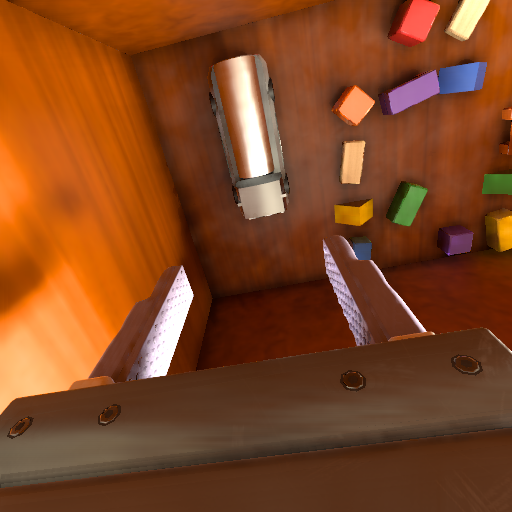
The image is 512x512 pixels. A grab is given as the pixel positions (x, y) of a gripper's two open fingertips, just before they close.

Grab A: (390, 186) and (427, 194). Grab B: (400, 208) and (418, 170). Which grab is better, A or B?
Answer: A

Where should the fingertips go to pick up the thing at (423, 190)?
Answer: [[377, 215], [430, 189]]

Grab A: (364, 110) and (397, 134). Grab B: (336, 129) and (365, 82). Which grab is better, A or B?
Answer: B

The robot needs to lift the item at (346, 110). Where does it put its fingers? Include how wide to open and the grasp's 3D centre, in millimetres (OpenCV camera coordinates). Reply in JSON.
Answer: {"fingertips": [[333, 92], [366, 119]], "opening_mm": 59, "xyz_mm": [126, -201, 388]}

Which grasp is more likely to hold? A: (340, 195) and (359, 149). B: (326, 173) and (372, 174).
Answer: B

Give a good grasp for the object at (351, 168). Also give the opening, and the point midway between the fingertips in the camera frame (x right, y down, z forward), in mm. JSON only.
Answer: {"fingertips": [[332, 162], [369, 161]], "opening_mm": 53, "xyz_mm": [140, -138, 426]}

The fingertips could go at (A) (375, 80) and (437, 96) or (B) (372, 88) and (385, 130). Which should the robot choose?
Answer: A

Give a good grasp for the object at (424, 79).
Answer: [[400, 73], [408, 113]]

